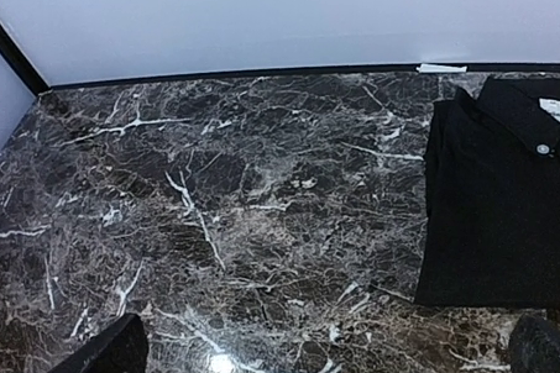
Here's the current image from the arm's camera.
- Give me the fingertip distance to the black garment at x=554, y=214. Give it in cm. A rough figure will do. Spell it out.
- twenty-nine centimetres
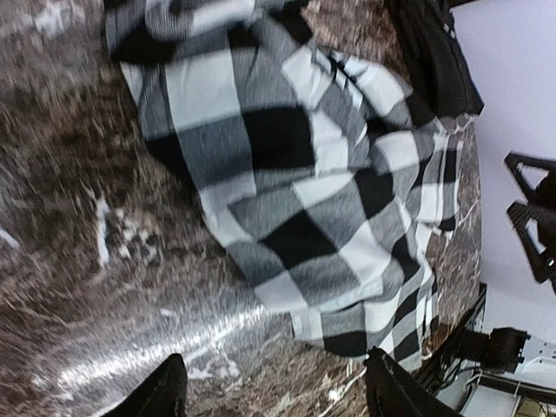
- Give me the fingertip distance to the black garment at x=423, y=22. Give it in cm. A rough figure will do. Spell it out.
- forty-four centimetres
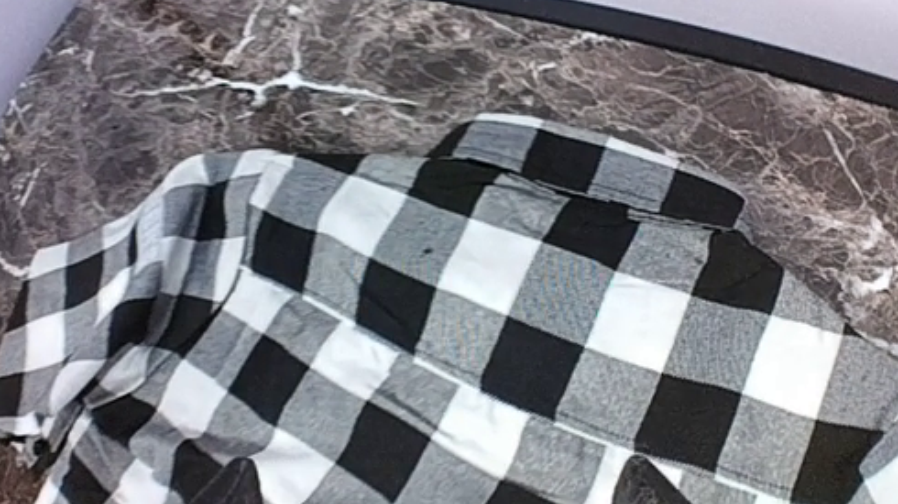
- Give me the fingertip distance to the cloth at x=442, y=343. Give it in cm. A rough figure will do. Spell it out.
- twenty-one centimetres
